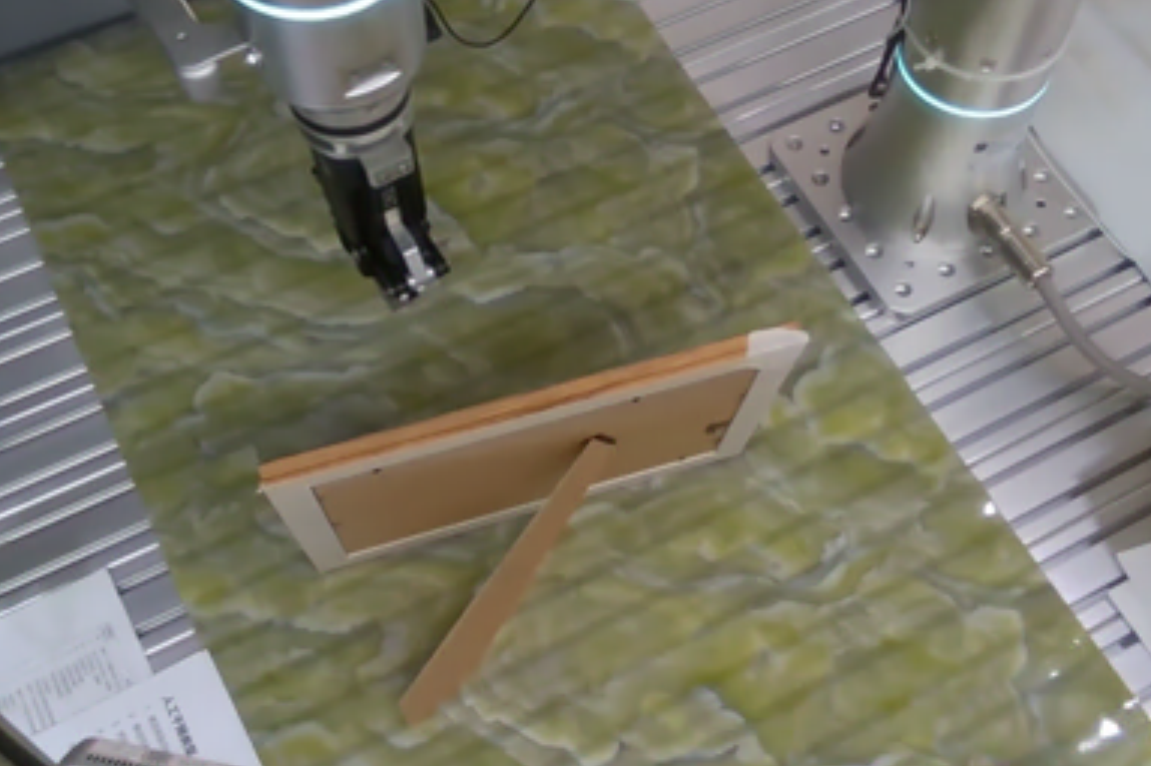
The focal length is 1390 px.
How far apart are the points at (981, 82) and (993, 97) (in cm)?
2.1
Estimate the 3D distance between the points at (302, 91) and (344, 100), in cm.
2.2
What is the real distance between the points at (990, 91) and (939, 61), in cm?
4.6
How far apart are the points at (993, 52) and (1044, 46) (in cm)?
4.1
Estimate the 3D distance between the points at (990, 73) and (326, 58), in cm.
55.1
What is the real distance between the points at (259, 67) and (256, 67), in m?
0.006
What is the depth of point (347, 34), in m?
0.698
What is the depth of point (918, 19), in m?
1.054
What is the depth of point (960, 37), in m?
1.027
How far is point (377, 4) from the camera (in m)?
0.693
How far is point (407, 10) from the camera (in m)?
0.717
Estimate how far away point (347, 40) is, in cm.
69.8
